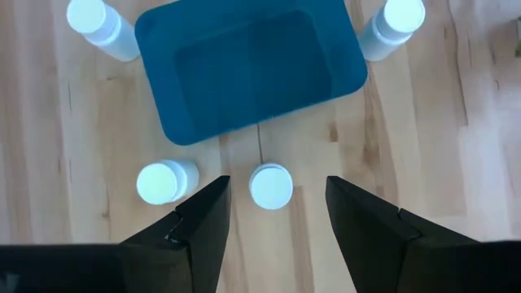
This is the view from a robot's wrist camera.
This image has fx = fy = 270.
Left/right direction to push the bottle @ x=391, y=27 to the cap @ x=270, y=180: left.
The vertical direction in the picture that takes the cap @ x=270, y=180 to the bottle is up.
